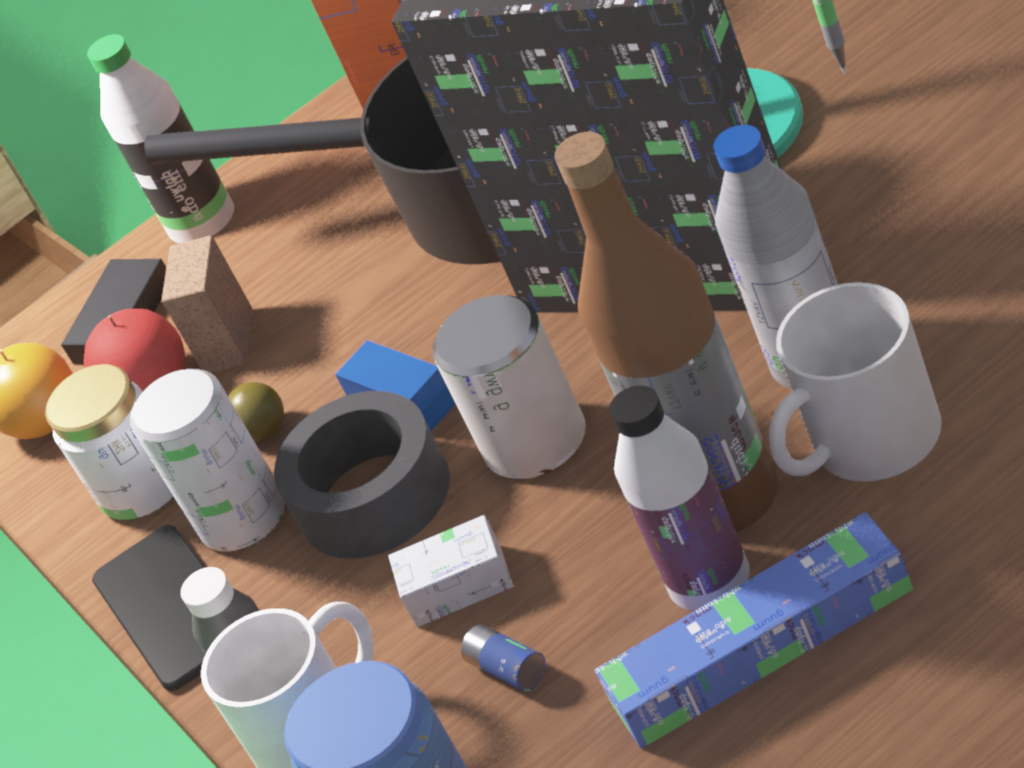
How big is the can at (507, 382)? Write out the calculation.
True size ≈ 12.7 cm
Edges: (469, 302), (551, 471)
Apparent size = √((551 - 469)² + (471 - 302)²) = 188 px
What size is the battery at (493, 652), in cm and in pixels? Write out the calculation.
True size ≈ 5.5 cm
Edges: (464, 638), (541, 676)
Apparent size = √((541 - 464)² + (676 - 638)²) = 86 px
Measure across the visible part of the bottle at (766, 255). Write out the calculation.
True size ≈ 6.0 cm
Edges: (732, 268), (820, 235)
Apparent size = √((820 - 732)² + (268 - 235)²) = 94 px
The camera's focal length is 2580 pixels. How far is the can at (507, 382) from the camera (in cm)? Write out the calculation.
Depth = focal length · true size / apparent size = 2580 · 12.7 / 188 = 174.3 cm
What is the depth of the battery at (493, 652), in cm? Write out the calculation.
Depth = focal length · true size / apparent size = 2580 · 5.5 / 86 = 165.0 cm
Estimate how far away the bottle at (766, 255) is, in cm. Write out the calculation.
Depth = focal length · true size / apparent size = 2580 · 6.0 / 94 = 164.7 cm
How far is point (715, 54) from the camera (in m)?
1.644
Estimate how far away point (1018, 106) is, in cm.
184.4
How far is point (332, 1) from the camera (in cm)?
197.3
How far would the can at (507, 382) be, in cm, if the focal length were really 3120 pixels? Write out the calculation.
Depth = focal length · true size / apparent size = 3120 · 12.7 / 188 = 210.8 cm
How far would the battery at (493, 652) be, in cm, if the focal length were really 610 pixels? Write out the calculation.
Depth = focal length · true size / apparent size = 610 · 5.5 / 86 = 39.0 cm
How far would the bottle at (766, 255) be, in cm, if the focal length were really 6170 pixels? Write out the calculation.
Depth = focal length · true size / apparent size = 6170 · 6.0 / 94 = 393.8 cm
